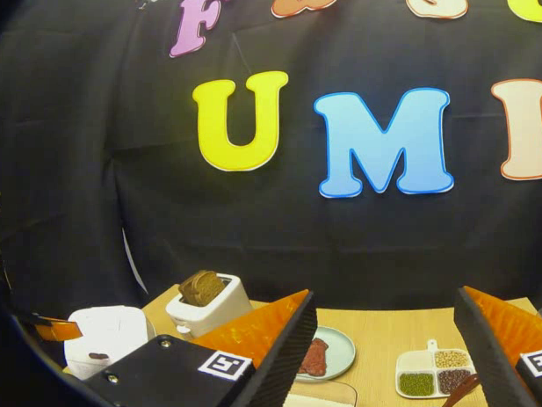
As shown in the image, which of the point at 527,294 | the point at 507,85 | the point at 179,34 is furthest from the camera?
the point at 179,34

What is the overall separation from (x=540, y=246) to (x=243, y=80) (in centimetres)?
101.9

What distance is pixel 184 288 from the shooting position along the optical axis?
0.610 metres

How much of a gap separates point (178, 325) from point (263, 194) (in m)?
0.467

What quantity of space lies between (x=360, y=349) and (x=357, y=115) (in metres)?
0.646

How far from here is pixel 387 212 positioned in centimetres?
67.2

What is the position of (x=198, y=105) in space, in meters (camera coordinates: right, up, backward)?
(-0.257, 0.335, -0.843)

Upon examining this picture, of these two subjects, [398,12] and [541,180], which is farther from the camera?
[398,12]

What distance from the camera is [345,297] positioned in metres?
0.776

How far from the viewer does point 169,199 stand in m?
0.964

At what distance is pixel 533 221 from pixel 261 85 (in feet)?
2.871

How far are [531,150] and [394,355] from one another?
66.6 cm

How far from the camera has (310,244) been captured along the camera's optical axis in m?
0.784

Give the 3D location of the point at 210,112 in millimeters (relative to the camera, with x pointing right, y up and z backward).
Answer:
(-207, 300, -830)

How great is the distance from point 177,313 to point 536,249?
920 millimetres

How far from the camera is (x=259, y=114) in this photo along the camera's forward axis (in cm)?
76.3

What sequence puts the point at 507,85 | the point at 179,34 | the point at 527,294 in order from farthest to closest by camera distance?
1. the point at 179,34
2. the point at 527,294
3. the point at 507,85

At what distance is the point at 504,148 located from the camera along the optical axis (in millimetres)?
502

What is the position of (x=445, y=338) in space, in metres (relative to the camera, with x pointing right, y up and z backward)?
(0.351, -0.369, -0.484)

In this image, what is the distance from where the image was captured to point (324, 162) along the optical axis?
715mm

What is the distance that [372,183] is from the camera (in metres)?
0.672

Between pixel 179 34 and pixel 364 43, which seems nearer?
pixel 364 43

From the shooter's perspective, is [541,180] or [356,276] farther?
[356,276]
